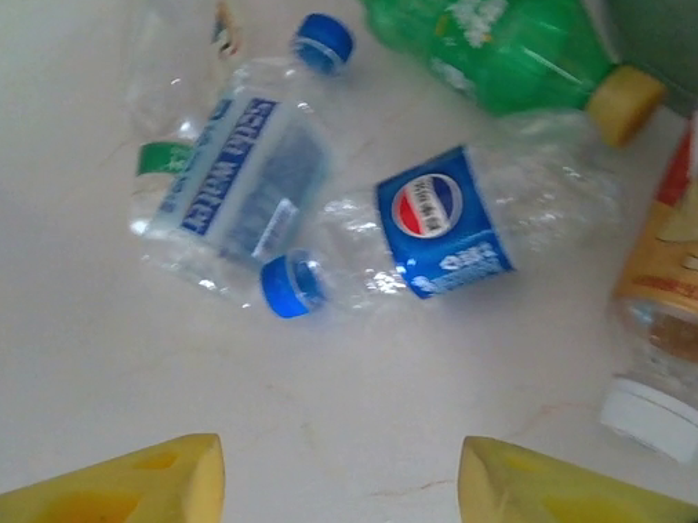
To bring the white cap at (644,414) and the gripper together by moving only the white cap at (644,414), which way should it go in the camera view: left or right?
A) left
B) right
A)
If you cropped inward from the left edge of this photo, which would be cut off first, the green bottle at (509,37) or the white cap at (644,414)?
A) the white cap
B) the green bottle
B)
